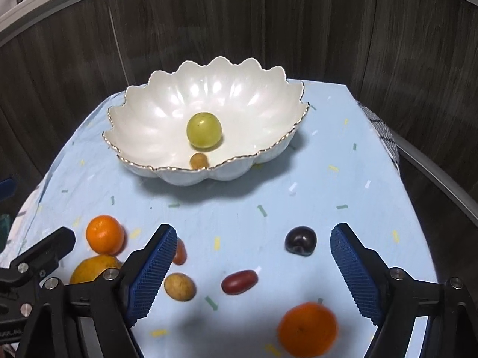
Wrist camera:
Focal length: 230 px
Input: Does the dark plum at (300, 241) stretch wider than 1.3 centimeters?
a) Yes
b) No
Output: a) Yes
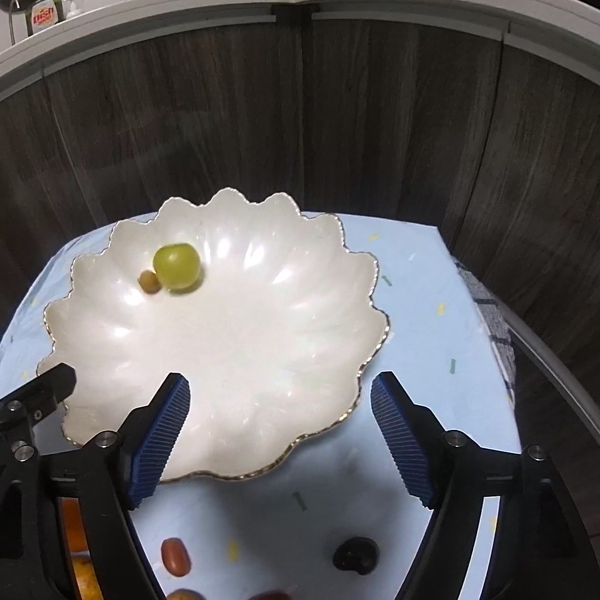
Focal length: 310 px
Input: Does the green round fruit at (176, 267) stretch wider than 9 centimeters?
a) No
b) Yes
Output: a) No
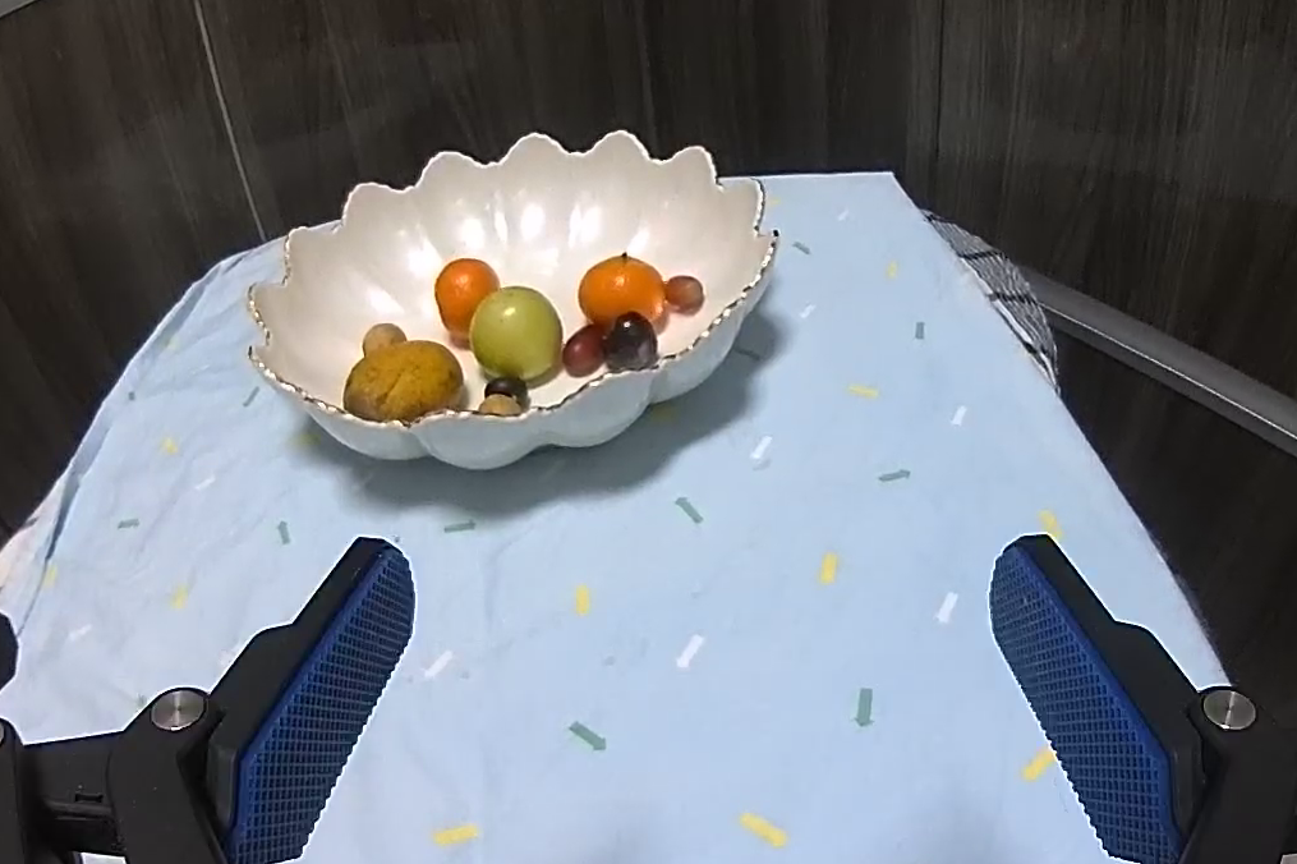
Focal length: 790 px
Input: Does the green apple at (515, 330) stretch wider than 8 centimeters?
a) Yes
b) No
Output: b) No
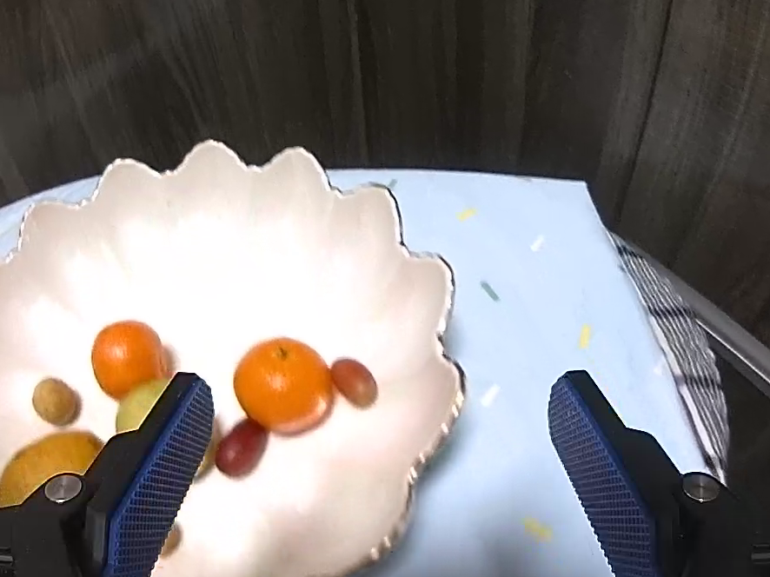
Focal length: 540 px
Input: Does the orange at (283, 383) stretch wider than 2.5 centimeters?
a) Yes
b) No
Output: a) Yes
